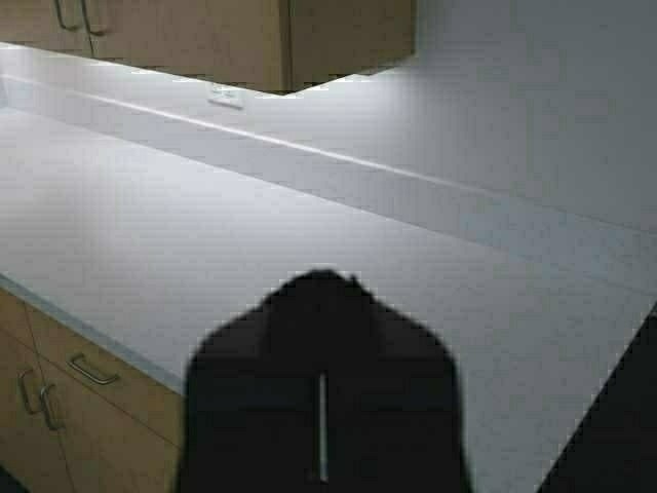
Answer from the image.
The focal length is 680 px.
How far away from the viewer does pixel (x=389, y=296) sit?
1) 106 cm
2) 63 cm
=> 1
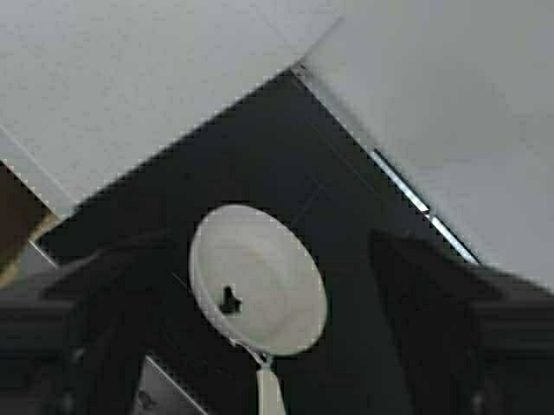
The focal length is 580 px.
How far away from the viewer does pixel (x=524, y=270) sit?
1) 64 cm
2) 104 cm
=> 2
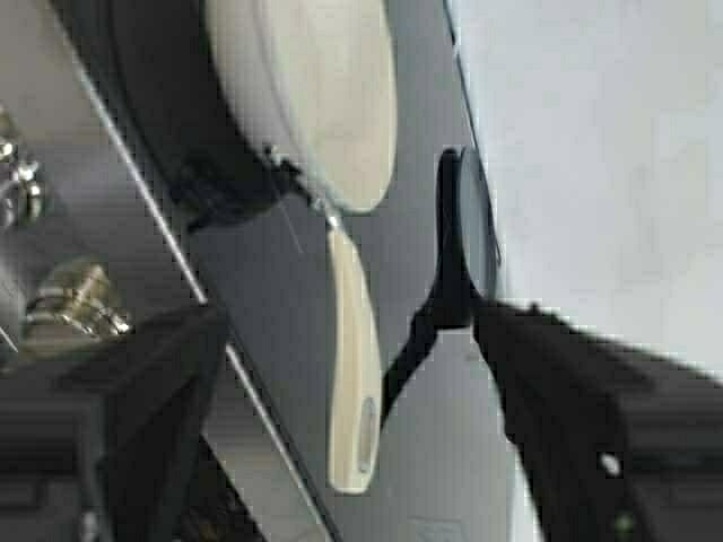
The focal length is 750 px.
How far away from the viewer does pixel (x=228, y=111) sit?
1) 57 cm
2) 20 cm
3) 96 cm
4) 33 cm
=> 4
